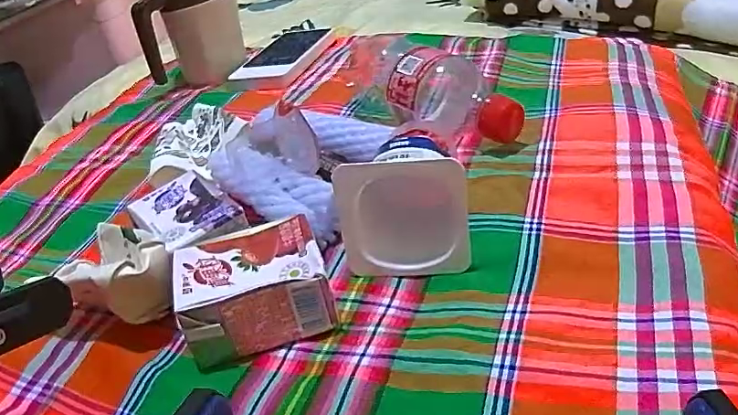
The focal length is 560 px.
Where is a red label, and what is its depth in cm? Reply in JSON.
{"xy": [407, 75], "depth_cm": 37.0}
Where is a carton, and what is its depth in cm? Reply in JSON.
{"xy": [249, 290], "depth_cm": 22.9}
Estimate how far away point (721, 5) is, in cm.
69.9
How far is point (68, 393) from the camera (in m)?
0.222
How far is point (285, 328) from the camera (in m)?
0.244
